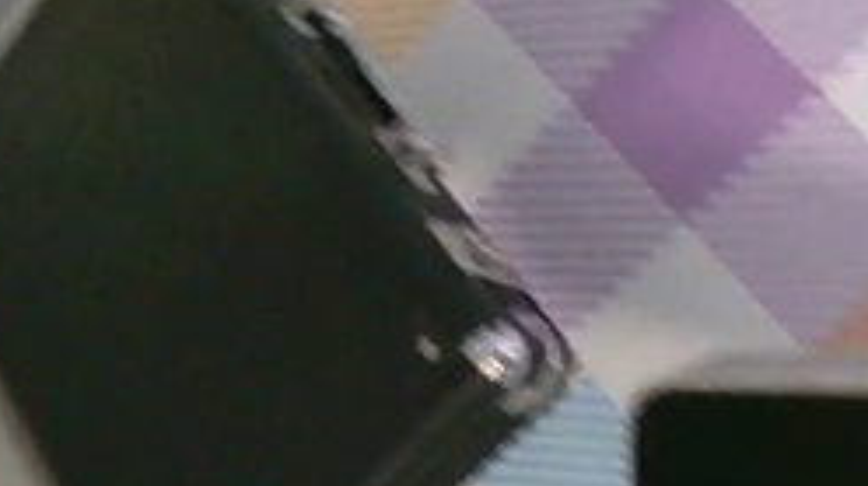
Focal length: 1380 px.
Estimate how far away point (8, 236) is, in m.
0.618
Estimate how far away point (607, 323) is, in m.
0.705
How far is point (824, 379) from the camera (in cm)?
16.8
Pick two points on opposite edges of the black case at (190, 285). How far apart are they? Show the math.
Physical size ≈ 21.2 cm
Edge pixels: (18, 415), (405, 125)
Size in the image = sqrt((405 - 18)^2 + (415 - 125)^2) = 484 px
